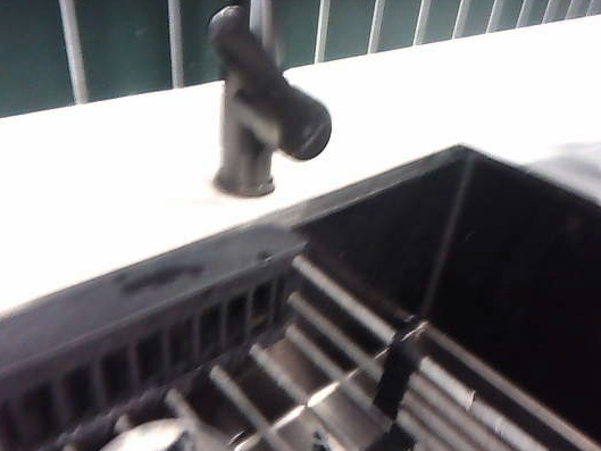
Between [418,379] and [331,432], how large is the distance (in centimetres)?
6.5

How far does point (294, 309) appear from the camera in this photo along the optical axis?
1.195 feet

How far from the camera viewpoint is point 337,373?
339mm

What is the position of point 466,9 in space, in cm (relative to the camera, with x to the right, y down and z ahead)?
(20.1, -26.2, 63.8)

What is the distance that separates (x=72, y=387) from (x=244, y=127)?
19.7 cm

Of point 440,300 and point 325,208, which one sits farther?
point 440,300

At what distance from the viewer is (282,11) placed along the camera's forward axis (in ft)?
1.519

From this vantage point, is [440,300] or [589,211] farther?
[440,300]

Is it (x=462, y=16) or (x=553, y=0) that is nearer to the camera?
(x=462, y=16)

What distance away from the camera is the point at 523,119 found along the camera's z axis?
0.595 m

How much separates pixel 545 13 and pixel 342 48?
42.9 centimetres

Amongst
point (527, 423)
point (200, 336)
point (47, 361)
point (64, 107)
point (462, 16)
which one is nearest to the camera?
point (47, 361)

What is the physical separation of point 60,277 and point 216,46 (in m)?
0.159

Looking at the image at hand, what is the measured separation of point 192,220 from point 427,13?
1.298ft

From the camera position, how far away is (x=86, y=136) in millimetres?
375

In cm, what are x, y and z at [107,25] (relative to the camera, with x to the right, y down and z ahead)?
(-13.3, -13.7, 36.2)

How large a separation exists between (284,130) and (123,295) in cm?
13.5

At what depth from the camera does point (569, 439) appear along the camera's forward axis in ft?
1.569

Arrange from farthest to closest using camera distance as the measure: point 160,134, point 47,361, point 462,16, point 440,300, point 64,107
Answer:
point 462,16 → point 440,300 → point 160,134 → point 64,107 → point 47,361

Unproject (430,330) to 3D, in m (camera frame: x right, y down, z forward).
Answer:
(0.146, 0.118, 0.577)

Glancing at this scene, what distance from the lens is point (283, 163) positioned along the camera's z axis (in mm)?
458

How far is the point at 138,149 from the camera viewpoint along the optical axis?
1.334ft

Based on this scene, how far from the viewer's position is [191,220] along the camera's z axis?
1.187ft
